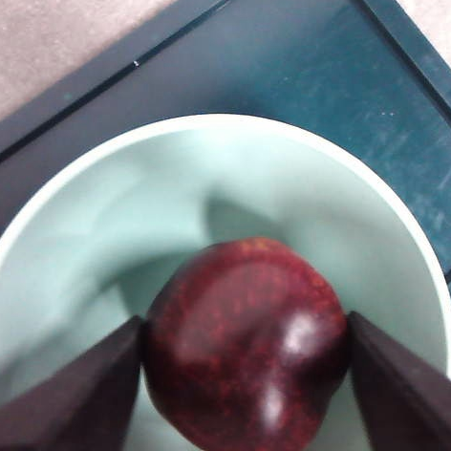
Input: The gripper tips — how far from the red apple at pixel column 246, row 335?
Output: 2.6 centimetres
